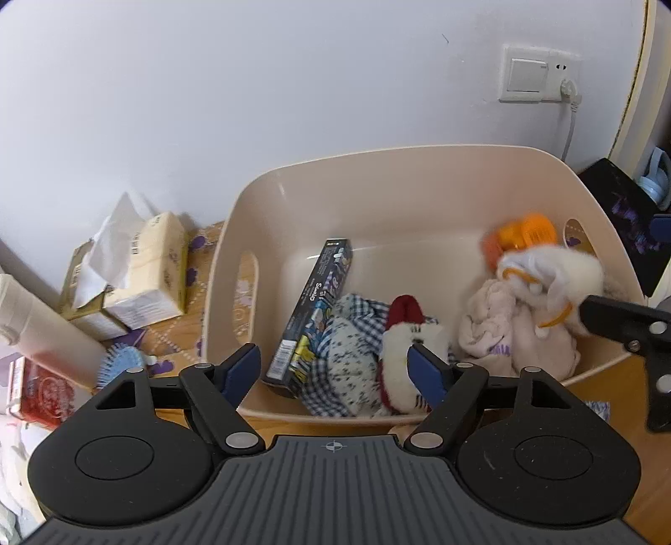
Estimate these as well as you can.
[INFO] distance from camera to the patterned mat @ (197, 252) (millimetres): 393
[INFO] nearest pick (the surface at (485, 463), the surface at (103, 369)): surface at (485, 463)
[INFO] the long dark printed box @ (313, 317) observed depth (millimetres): 265
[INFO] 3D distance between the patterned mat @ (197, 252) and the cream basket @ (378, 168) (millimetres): 262
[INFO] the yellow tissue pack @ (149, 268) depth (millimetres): 298
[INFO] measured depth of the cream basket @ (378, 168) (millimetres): 278
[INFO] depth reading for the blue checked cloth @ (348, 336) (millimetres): 262
